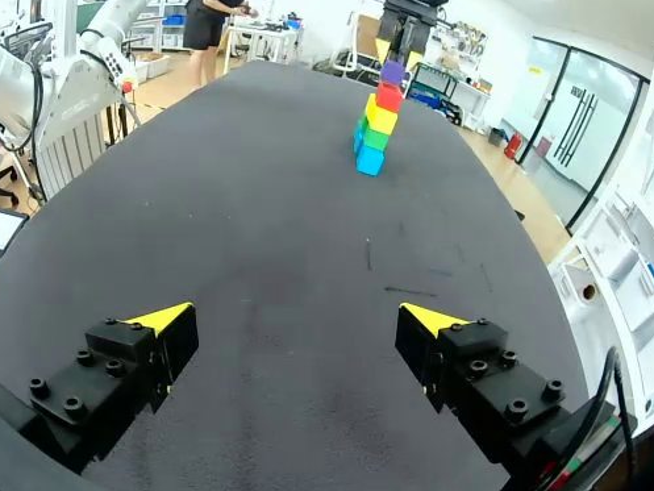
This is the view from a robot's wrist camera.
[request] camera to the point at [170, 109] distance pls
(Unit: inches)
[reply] 14.7
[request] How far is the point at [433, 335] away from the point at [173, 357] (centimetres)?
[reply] 8.6
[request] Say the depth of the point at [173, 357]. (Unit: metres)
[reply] 0.081
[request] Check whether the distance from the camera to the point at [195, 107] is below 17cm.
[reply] no
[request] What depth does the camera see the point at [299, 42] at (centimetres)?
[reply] 341.3
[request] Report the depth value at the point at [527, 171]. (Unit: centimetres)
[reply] 346.8
